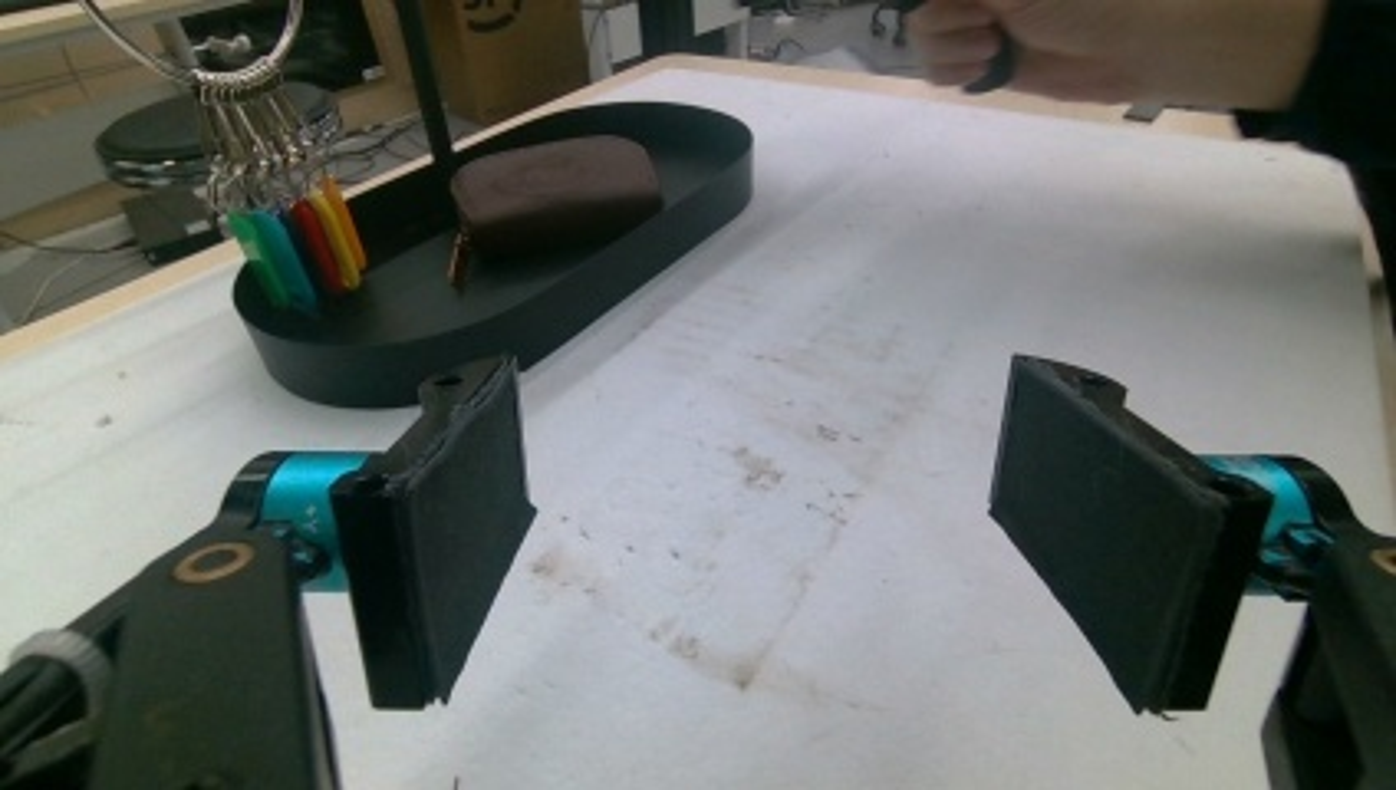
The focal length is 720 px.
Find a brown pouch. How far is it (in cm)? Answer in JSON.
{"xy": [551, 195], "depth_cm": 36.3}
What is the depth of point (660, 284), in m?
0.343
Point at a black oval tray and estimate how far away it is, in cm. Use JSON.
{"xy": [350, 353], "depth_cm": 26.2}
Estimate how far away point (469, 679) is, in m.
0.188
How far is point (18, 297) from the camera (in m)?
1.683
